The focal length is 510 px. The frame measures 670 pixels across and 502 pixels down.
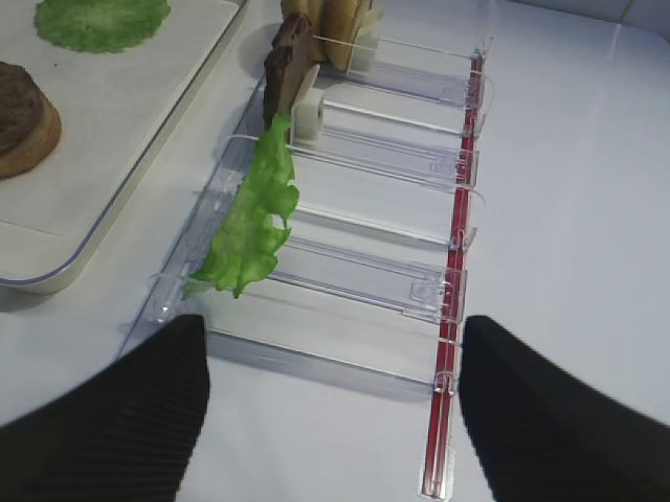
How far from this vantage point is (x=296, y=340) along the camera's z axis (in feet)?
0.962

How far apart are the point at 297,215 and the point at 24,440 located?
0.941 feet

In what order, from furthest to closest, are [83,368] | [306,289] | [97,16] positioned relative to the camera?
[97,16] → [306,289] → [83,368]

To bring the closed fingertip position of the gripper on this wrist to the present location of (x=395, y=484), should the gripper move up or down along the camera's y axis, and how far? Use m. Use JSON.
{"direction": "down", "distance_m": 0.098}

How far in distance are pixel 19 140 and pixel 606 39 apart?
52.0cm

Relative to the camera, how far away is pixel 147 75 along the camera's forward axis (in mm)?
401

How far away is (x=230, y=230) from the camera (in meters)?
0.273

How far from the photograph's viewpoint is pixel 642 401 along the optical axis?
0.290 m

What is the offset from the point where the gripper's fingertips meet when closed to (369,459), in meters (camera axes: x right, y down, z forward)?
(0.016, 0.088, 0.137)

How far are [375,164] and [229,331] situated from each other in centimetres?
16.8

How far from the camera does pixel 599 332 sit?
315 mm

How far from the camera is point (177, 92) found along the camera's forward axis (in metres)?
0.391

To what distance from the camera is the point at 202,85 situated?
41.9 centimetres

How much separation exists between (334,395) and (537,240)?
0.181 metres

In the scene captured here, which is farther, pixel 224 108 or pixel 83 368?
pixel 224 108

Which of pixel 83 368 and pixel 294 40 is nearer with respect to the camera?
pixel 83 368

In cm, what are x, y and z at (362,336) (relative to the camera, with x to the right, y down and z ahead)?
(1.4, 5.9, 29.8)

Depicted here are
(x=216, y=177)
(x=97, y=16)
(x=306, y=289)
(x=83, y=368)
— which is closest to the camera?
(x=83, y=368)

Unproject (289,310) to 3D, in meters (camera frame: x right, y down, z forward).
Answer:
(-0.029, 0.045, 0.305)

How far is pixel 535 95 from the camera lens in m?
0.451

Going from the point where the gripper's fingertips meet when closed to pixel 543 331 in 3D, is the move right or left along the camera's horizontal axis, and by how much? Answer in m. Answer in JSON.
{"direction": "right", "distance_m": 0.125}

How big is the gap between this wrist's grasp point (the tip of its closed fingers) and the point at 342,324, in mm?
182

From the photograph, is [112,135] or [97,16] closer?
[112,135]

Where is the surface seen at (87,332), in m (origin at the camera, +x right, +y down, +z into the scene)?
(-0.140, 0.054, 0.287)

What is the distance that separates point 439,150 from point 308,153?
0.102 meters

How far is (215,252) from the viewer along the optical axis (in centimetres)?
26.9

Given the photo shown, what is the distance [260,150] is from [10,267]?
0.521ft
